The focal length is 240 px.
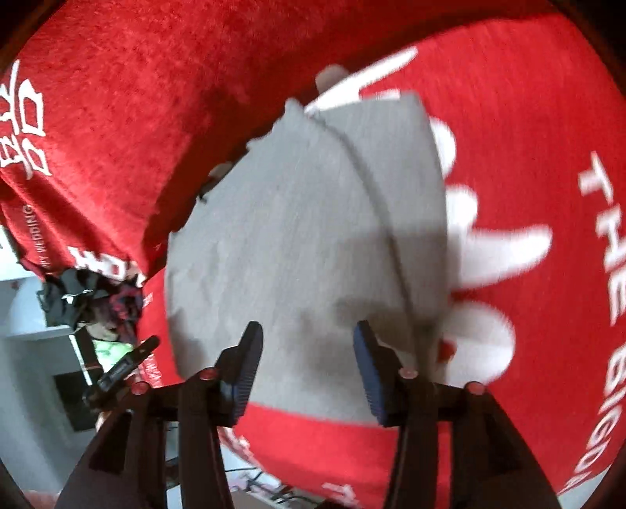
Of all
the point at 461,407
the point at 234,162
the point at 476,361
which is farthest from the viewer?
the point at 234,162

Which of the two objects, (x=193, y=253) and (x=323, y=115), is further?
(x=193, y=253)

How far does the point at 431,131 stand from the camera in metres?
0.147

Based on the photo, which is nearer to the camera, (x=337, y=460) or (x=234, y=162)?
(x=337, y=460)

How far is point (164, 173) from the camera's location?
24.8 cm

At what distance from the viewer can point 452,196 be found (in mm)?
143

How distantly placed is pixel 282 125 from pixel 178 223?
0.275 metres

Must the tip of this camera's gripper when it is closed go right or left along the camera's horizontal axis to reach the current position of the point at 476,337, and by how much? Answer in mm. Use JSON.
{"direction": "right", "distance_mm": 110}

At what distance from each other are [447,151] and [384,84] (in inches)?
3.65

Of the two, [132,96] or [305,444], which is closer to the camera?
[132,96]

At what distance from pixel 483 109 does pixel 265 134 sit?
23.6 centimetres

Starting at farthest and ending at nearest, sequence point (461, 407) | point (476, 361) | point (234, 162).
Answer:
point (234, 162) → point (476, 361) → point (461, 407)

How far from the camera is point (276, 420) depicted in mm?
249

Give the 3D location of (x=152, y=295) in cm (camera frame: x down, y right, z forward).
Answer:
(9.0, -46.1, 60.7)

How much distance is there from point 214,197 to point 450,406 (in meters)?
0.356

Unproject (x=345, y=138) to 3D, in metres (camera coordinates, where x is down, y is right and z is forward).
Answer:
(-0.112, 0.033, 0.194)

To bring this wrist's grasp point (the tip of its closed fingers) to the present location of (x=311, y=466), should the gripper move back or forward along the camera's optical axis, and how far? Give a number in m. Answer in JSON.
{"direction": "forward", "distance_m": 0.087}

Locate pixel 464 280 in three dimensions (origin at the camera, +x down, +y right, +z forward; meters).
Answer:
(0.011, 0.103, 0.136)

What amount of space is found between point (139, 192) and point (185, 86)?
0.179 meters

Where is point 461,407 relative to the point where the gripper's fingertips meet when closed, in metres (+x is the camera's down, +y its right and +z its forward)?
(0.013, 0.052, -0.068)

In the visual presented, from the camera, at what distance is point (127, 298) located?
64.9 centimetres

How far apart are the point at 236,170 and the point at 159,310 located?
0.498 meters

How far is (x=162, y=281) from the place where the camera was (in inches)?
22.05

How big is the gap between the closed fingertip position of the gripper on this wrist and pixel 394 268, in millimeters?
76

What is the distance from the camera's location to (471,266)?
5.26 inches

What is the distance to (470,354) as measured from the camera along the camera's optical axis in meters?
0.127

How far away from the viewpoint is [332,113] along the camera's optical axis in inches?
7.93
